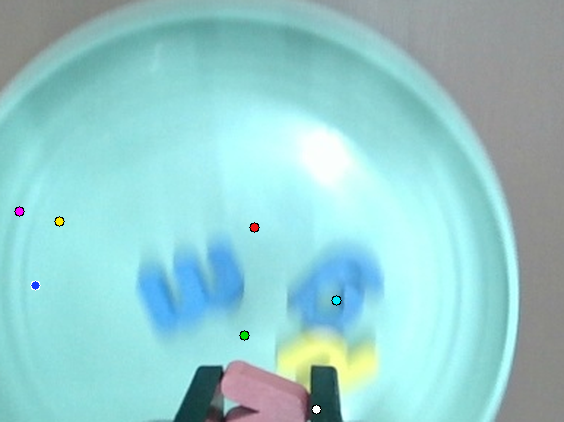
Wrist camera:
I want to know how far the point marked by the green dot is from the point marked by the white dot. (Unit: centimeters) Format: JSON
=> {"result_cm": 8.0}
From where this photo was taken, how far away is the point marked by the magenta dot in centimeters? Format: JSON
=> {"result_cm": 20.9}
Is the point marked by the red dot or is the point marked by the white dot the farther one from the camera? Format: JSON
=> {"result": "point marked by the red dot"}
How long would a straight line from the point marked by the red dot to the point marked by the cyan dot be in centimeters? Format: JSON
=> {"result_cm": 4.1}
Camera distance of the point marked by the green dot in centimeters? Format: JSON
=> {"result_cm": 21.3}
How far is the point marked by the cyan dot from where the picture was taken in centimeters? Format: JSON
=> {"result_cm": 21.0}
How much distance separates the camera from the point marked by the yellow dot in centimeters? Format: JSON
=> {"result_cm": 21.3}
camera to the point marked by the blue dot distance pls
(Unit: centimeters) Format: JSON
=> {"result_cm": 21.3}
